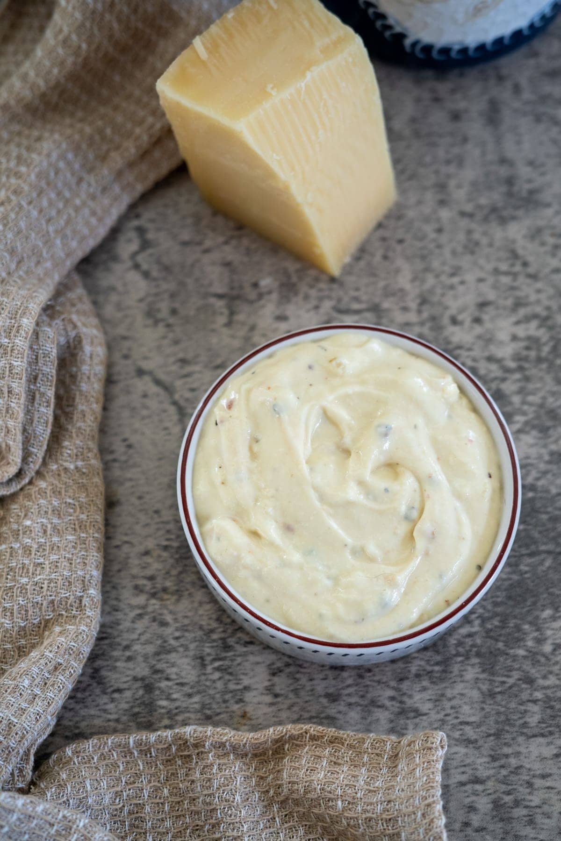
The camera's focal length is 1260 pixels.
Operator: How much distance separates the camera from the bowl rim located at (304, 636)?
Robot: The depth is 39.0 centimeters.
Operator: Depth estimate for pixel (273, 395), please.
Robot: I'd say 40.9 centimeters.
Operator: Quick one: how much further out is pixel (39, 287) than the white ceramic bowl located at (399, 639)?
Robot: Depth difference is 6.4 centimeters.
